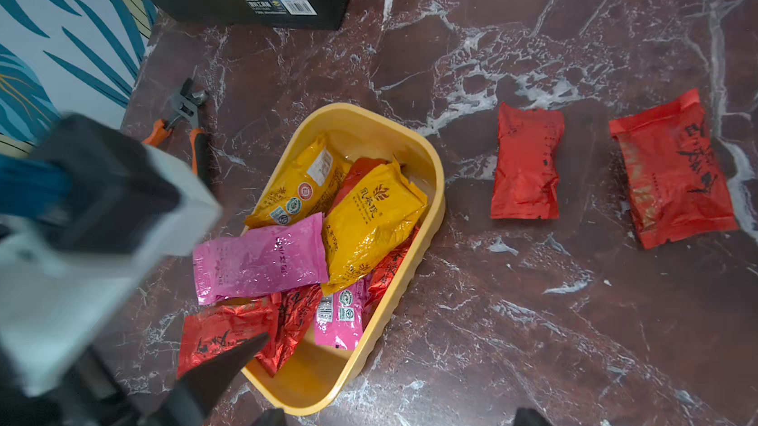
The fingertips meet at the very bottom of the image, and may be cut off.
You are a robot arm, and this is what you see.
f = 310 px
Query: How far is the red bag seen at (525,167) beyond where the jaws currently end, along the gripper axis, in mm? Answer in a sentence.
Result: Counting only the direction the gripper points, the red bag seen at (525,167) is ahead of the jaw tips by 190 mm.
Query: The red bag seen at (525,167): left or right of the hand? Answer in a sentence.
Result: Horizontally, the red bag seen at (525,167) is offset from the gripper to the right.
